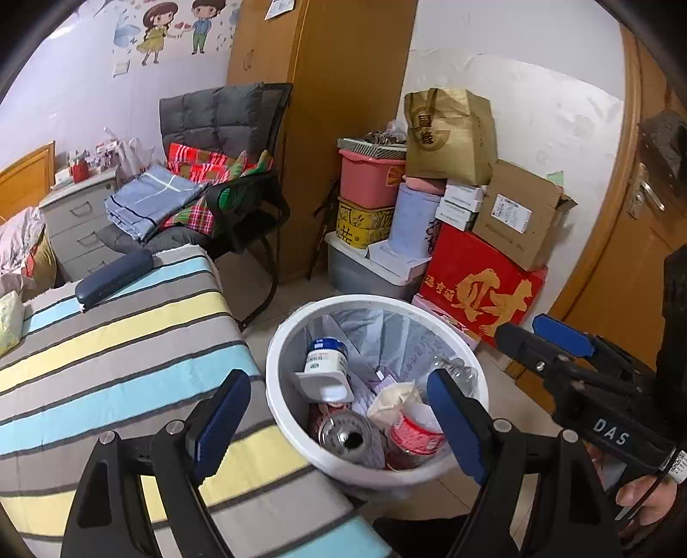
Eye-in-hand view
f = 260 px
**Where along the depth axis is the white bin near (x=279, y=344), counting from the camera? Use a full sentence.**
In camera coordinates, the white bin near (x=279, y=344) has a depth of 26.1 cm.

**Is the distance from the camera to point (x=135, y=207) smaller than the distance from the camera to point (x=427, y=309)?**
Yes.

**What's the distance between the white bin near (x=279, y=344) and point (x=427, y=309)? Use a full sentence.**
A straight line from the white bin near (x=279, y=344) to point (x=427, y=309) would be 78.4 cm long.

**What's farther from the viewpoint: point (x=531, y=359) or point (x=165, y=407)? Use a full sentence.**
Between point (x=531, y=359) and point (x=165, y=407), the object deeper in the scene is point (x=165, y=407).

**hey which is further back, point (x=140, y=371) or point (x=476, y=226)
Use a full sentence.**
Between point (x=140, y=371) and point (x=476, y=226), the object deeper in the scene is point (x=476, y=226).

